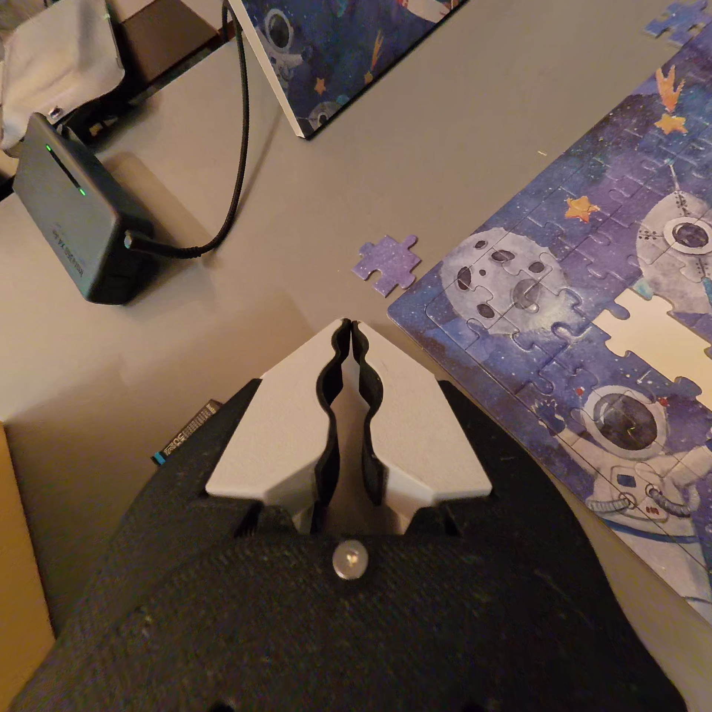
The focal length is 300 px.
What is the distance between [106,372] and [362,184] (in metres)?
0.19

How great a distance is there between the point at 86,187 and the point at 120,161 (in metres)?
0.09

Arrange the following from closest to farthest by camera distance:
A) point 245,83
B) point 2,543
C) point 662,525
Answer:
point 662,525, point 2,543, point 245,83

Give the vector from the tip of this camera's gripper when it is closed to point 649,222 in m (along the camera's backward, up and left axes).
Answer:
(-0.004, 0.056, -0.154)

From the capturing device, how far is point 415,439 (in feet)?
0.25

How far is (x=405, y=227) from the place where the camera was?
17.8 cm

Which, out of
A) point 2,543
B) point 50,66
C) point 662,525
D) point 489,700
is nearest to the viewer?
point 489,700

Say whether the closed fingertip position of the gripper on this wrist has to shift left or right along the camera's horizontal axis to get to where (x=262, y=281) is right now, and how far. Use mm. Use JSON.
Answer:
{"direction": "left", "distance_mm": 56}

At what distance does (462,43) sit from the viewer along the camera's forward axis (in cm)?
21.1

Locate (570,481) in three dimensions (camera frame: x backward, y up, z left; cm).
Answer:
(-13.0, -5.5, -9.3)

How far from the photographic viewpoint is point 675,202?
157mm

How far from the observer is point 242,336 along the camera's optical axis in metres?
0.17

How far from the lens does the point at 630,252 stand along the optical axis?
0.15 metres

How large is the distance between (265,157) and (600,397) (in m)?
0.25

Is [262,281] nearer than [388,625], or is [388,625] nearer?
[388,625]

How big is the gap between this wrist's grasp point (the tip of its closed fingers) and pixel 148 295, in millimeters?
139

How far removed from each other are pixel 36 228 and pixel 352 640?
32.3cm

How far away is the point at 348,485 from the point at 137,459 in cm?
11.6

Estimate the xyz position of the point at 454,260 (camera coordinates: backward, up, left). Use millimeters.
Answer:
(-167, 54, -55)

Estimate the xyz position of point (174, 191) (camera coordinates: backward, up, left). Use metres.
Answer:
(-0.211, 0.116, 0.129)

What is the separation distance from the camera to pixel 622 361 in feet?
0.46

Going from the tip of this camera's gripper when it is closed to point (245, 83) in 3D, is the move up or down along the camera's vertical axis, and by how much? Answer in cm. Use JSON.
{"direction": "up", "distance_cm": 18.2}

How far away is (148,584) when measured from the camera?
0.05 metres

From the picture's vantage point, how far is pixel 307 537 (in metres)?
0.05

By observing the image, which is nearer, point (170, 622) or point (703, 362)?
point (170, 622)

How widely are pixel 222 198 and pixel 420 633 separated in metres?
0.24

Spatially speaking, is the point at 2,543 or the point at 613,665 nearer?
the point at 613,665
